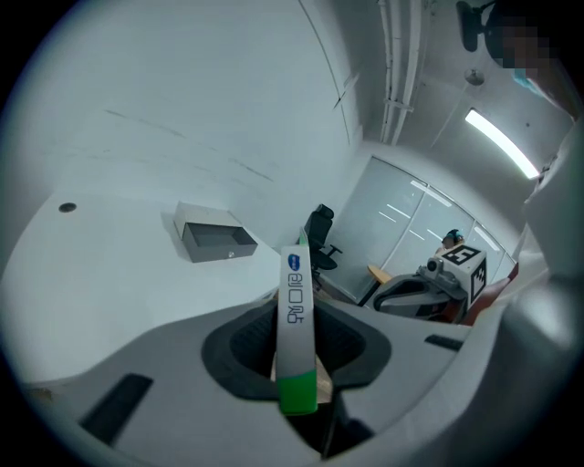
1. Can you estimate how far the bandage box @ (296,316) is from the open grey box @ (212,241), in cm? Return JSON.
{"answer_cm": 43.8}
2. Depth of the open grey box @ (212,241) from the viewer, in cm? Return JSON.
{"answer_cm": 42.3}
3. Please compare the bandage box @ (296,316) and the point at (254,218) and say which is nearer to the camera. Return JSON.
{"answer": "bandage box @ (296,316)"}
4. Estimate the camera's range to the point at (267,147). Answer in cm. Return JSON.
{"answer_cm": 73.2}
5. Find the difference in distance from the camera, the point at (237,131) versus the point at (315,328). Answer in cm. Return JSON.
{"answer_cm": 44.2}
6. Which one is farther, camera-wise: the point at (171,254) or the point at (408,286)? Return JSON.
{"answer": "point at (171,254)"}
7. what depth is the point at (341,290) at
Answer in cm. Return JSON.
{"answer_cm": 218.4}
